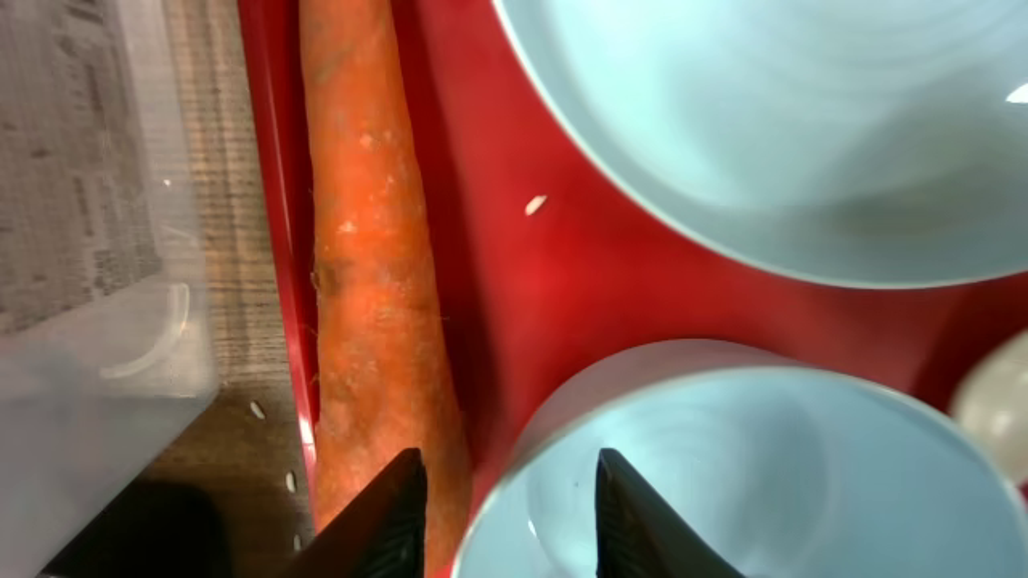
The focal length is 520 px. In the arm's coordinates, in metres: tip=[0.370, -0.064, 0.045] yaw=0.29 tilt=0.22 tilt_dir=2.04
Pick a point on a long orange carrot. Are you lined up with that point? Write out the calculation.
Long orange carrot: at (391, 411)
Spot straight below the gripper: (519, 369)
Gap right in the picture ≈ -0.027 m
Gap up in the picture ≈ 0.004 m
Picture right, in the arm's axes = (cos(yaw), sin(yaw)) = (cos(0.29), sin(0.29)) = (0.958, 0.286)
Picture up, in the arm's axes = (-sin(yaw), cos(yaw)) = (-0.286, 0.958)
Move = gap right × picture right + gap up × picture up = -0.027 × (0.958, 0.286) + 0.004 × (-0.286, 0.958) = (-0.027, -0.004) m
Target = tip + move = (0.370, -0.064) + (-0.027, -0.004) = (0.343, -0.068) m
Length of the move = √((-0.027)² + (-0.004)²) = 0.027 m
Lined up (within 0.02 m)? 0.027 ≥ 0.02, so no
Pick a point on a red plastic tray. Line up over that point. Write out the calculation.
Red plastic tray: at (572, 281)
Spot straight below the gripper: (519, 369)
Gap right in the picture ≈ 0.014 m
Gap up in the picture ≈ 0.025 m
Picture right, in the arm's axes = (cos(yaw), sin(yaw)) = (cos(0.29), sin(0.29)) = (0.958, 0.286)
Picture up, in the arm's axes = (-sin(yaw), cos(yaw)) = (-0.286, 0.958)
Move = gap right × picture right + gap up × picture up = 0.014 × (0.958, 0.286) + 0.025 × (-0.286, 0.958) = (0.006, 0.028) m
Target = tip + move = (0.370, -0.064) + (0.006, 0.028) = (0.376, -0.036) m
Length of the move = √(0.006² + 0.028²) = 0.029 m
Already lined up (within 0.02 m)? 0.029 ≥ 0.02, so no
